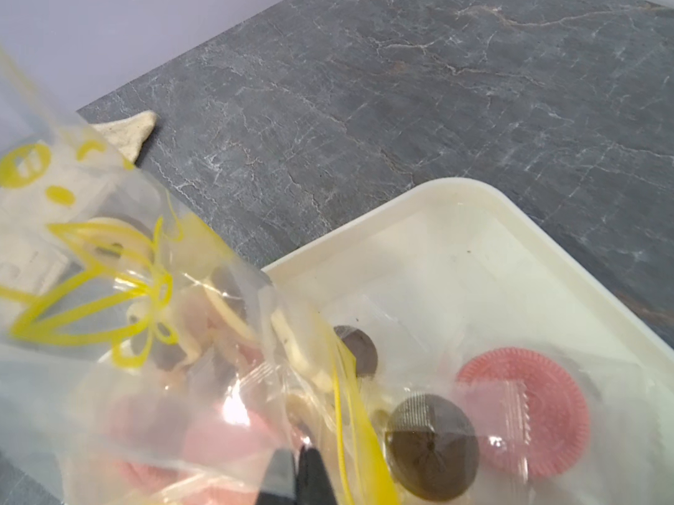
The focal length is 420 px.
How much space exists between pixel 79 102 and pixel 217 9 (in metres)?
0.189

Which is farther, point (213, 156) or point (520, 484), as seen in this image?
point (213, 156)

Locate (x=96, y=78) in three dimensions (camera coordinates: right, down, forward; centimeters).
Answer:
(-27.5, -18.5, 44.3)

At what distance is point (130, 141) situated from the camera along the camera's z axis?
0.358 m

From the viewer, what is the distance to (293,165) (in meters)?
0.295

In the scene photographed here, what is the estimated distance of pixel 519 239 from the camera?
20.2 cm

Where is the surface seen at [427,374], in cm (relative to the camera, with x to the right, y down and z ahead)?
(3.7, 4.7, 18.2)

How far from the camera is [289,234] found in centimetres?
25.8

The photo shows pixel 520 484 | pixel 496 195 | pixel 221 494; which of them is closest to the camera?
pixel 221 494

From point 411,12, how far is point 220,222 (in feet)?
0.841

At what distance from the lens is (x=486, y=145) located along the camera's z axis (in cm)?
26.3

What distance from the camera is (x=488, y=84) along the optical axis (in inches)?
11.67

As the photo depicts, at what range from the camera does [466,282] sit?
20.3 centimetres

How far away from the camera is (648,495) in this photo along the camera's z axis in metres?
0.145

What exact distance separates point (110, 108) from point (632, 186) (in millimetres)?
457

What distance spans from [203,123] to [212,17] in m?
0.188

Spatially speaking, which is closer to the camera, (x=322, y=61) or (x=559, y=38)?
(x=559, y=38)
